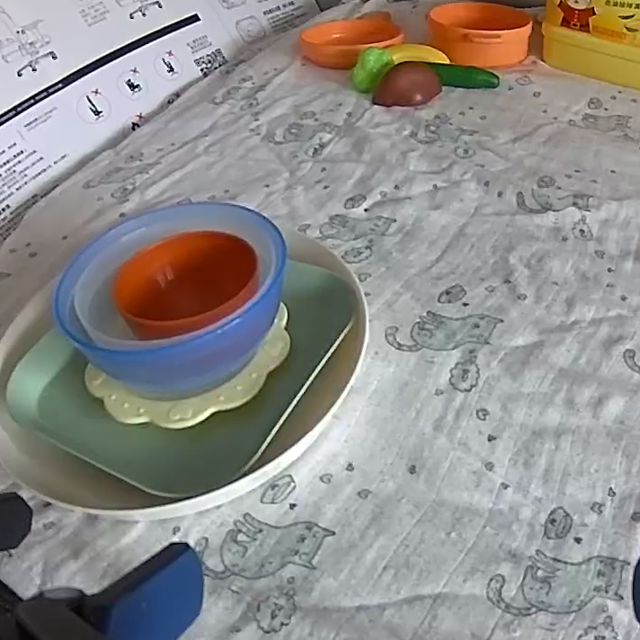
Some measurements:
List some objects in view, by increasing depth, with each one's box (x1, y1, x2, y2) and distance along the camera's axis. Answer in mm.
1. blue bowl: [52, 202, 287, 399], 254 mm
2. pale yellow scalloped plate: [84, 304, 290, 430], 270 mm
3. green rectangular tray: [6, 261, 354, 498], 286 mm
4. orange-red bowl: [111, 230, 258, 340], 301 mm
5. brown toy vegetable: [373, 62, 441, 107], 469 mm
6. green toy vegetable: [351, 46, 395, 93], 479 mm
7. green toy vegetable: [431, 64, 501, 89], 495 mm

